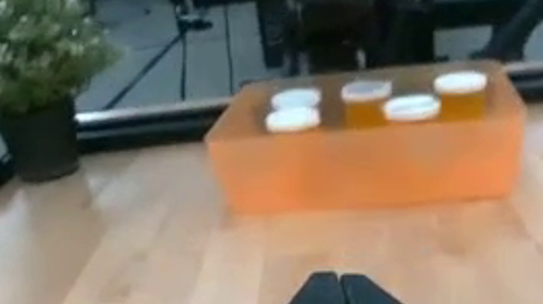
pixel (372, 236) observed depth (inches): 19.3
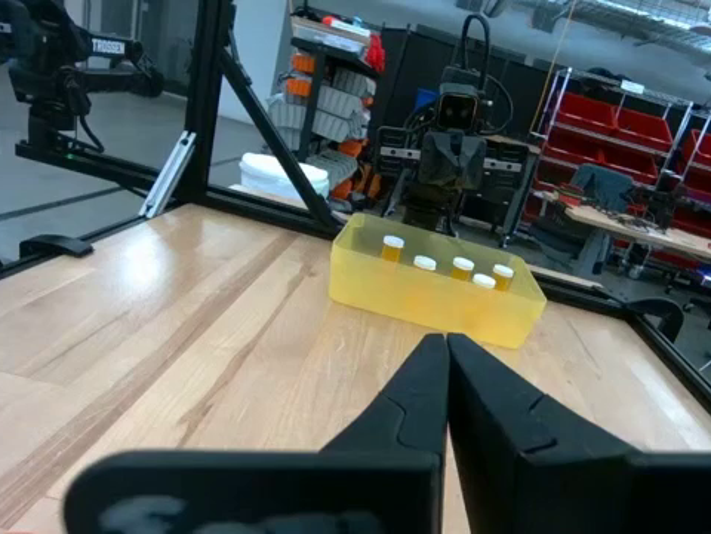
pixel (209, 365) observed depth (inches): 15.6
